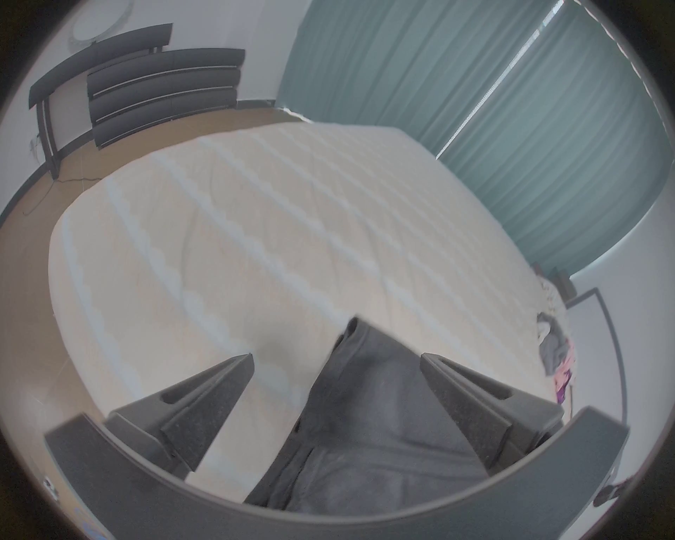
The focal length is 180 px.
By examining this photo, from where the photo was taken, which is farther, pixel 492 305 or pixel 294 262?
pixel 492 305

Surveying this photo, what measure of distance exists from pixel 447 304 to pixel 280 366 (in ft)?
0.830

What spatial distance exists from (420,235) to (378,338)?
0.759 feet

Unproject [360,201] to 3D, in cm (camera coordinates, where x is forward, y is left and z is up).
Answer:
(29.4, -3.9, 11.5)

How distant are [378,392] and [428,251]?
9.94 inches

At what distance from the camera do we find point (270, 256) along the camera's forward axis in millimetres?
177

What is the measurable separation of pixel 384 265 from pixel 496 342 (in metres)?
0.298

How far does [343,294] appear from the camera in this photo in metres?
0.190

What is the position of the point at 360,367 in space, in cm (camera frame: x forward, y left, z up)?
(15.1, -2.1, -8.8)

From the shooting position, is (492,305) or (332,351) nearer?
(332,351)

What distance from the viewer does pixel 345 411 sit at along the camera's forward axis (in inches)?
5.00

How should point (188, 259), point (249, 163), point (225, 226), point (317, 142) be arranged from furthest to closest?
1. point (317, 142)
2. point (249, 163)
3. point (225, 226)
4. point (188, 259)

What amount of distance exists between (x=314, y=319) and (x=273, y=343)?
0.138 ft

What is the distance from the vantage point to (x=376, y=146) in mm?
520

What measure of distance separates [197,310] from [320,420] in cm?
13.1

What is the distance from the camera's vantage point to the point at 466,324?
257 mm

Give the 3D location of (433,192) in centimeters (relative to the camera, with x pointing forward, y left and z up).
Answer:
(50.6, -30.3, 24.1)

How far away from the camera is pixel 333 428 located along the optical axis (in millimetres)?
116

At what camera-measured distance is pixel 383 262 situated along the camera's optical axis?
24.0cm

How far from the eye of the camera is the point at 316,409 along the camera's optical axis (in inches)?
4.81

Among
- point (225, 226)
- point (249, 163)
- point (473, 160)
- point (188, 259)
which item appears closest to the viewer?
point (188, 259)

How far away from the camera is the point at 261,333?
0.137 m

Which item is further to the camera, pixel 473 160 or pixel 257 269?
pixel 473 160
